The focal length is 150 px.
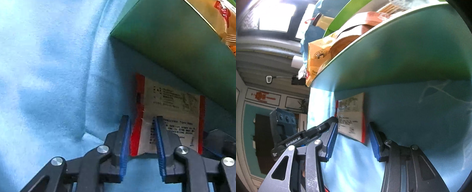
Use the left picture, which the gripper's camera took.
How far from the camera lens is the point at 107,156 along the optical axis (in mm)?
77

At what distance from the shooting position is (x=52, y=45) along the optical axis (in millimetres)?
98

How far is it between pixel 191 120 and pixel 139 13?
117 millimetres

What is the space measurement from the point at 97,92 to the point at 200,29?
0.087 metres

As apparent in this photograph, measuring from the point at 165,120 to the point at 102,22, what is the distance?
0.104 metres

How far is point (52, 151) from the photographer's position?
0.087m

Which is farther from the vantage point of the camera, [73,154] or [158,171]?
[158,171]

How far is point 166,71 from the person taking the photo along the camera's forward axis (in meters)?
0.147

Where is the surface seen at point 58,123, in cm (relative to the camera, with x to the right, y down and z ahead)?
(-3.9, 1.8, 9.3)

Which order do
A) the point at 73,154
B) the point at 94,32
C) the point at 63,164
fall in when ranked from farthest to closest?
1. the point at 94,32
2. the point at 73,154
3. the point at 63,164

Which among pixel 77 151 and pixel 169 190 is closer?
pixel 77 151

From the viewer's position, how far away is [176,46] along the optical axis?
0.109 m

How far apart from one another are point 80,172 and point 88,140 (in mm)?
39

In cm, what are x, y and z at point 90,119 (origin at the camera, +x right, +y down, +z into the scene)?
(-2.0, 1.7, 10.6)

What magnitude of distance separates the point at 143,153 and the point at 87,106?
59 mm

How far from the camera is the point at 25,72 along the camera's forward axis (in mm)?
85

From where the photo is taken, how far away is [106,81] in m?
0.117

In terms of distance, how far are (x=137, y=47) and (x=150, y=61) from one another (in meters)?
0.022

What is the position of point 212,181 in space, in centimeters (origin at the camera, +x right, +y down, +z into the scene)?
(4.7, 4.7, 5.9)

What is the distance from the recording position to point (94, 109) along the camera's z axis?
109 millimetres

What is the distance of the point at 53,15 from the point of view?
0.331 ft

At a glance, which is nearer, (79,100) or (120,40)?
(79,100)

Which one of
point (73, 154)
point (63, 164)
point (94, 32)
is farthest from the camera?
point (94, 32)
